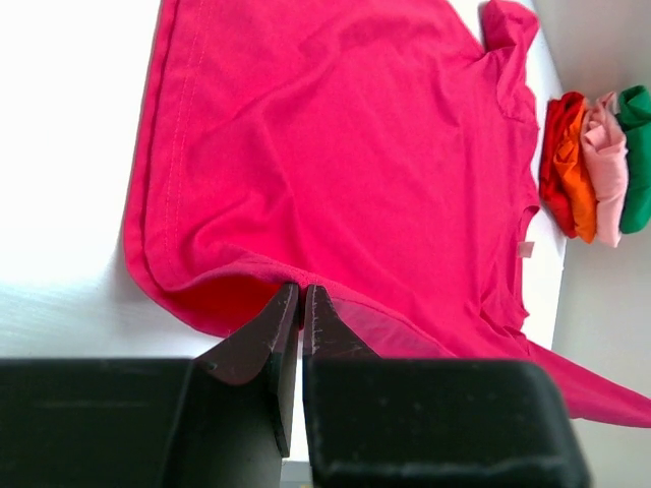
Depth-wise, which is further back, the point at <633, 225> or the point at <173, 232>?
point at <633, 225>

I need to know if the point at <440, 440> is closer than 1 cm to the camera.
no

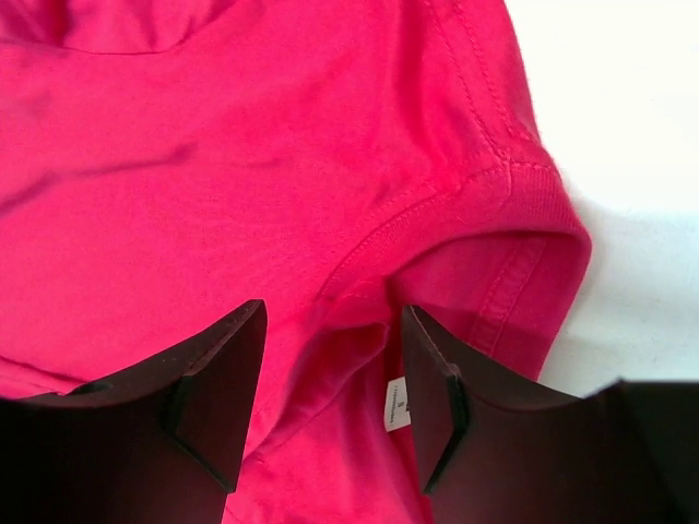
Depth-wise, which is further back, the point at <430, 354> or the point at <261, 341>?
point at <261, 341>

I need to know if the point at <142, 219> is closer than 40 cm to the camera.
yes

